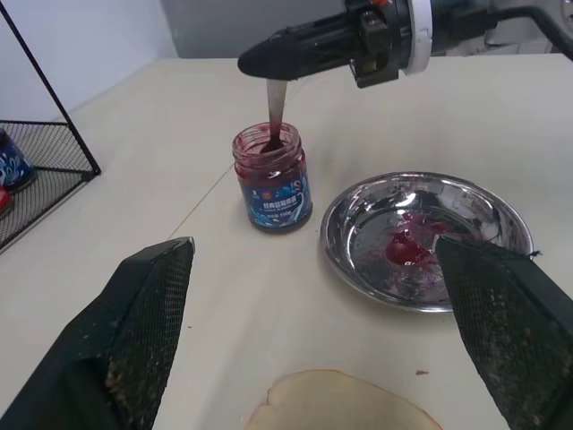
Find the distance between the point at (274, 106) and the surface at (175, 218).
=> My estimate is 15.4 cm.
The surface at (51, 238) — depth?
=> About 35.6 cm from the camera.
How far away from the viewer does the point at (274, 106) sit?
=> About 26.8 cm.
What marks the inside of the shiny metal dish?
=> Dark red, jam-like smears
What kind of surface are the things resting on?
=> A pale, smooth tabletop
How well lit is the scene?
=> The scene is brightly and fairly evenly lit.
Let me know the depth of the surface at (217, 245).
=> It's 31.1 cm away.
